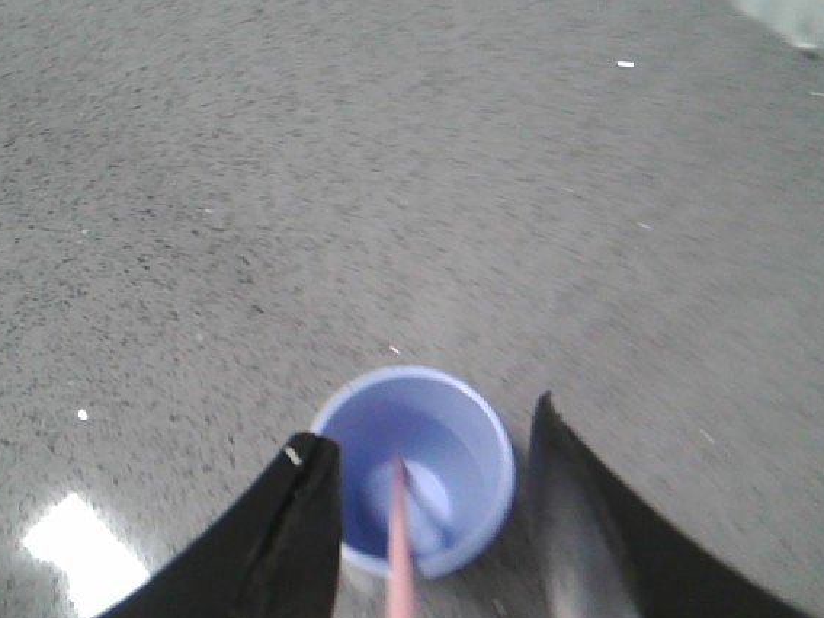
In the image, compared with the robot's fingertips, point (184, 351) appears higher.
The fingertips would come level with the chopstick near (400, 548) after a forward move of 8.6 cm.
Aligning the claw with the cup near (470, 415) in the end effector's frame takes 1.7 cm to the right and 8.0 cm down.
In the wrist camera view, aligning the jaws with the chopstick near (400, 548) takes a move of 0.9 cm to the left and 8.8 cm down.
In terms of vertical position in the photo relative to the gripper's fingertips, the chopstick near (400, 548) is further down.
